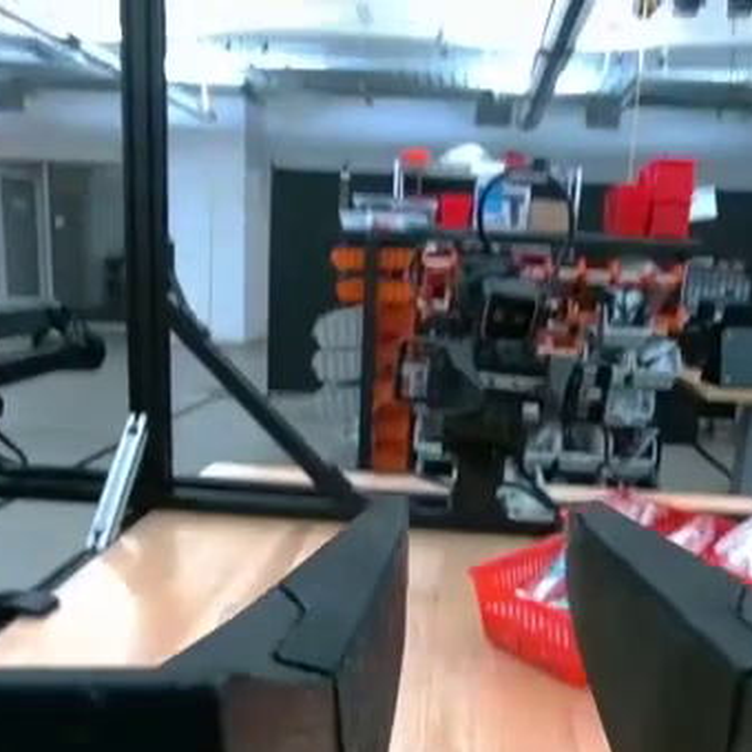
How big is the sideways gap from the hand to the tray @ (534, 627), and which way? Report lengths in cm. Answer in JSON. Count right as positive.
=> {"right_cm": 7.6}
